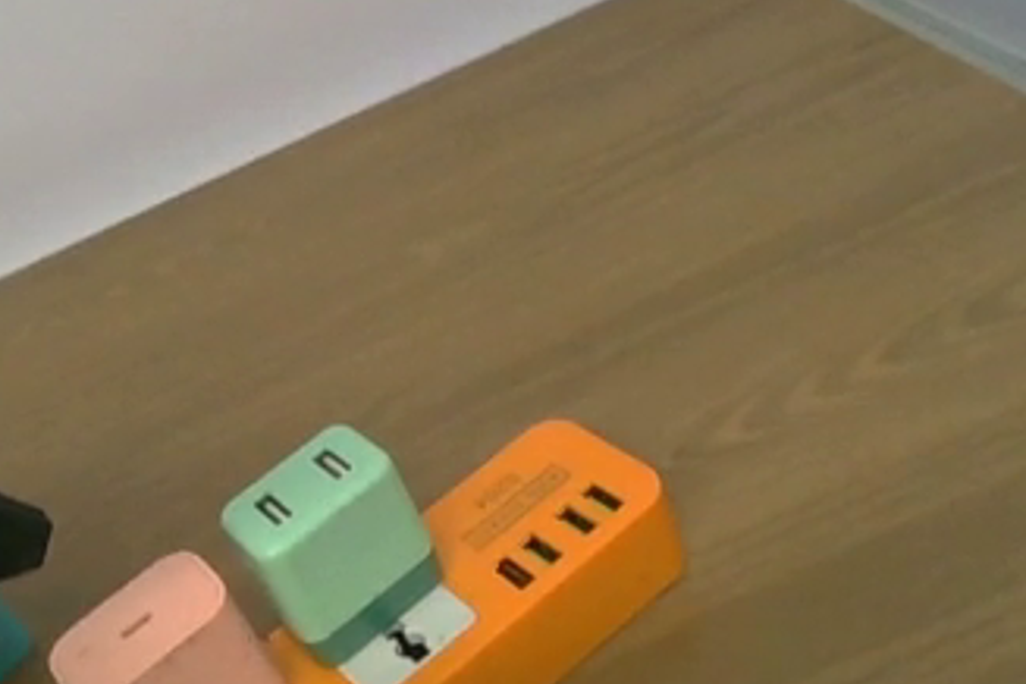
If paint floods the photo upward from the bottom, does the pink charger at (161, 663) stay clear of it longer than the power strip at (560, 541)?
(a) yes (b) no
b
Sweeping the pink charger at (161, 663) farther from the green charger at (331, 531): fingers go on which side of the pink charger at (161, 663), right or left, in the camera view?
(a) right (b) left
a
Which side of the power strip at (560, 541) would I tap, right or left as seen in the image, to move it closer to the pink charger at (161, 663)?
(a) left (b) right
b
Counting pixel rows from the top of the image, which of the green charger at (331, 531) or the pink charger at (161, 663) has the lower row index?
(a) the green charger (b) the pink charger
a
From the camera's view, is the claim 'the green charger at (331, 531) is not right of the power strip at (560, 541)' mistaken?
(a) yes (b) no
b
